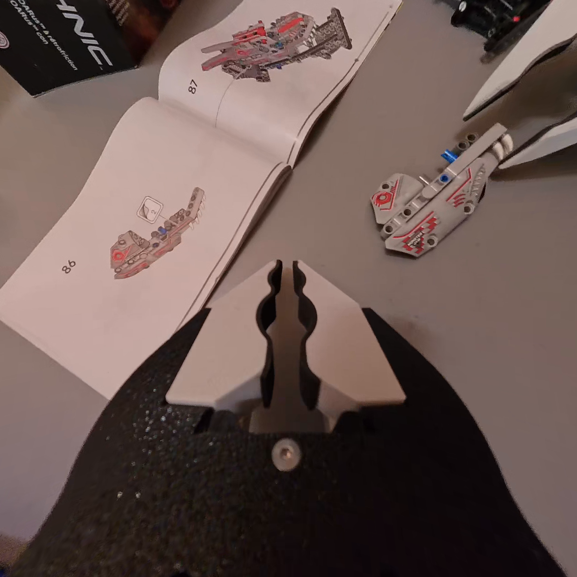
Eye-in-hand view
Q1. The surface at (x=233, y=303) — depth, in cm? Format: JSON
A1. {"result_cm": 9.9}

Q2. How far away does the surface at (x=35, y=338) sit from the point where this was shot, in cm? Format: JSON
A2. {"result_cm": 15.9}

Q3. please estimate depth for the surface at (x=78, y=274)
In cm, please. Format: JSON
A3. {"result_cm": 16.7}

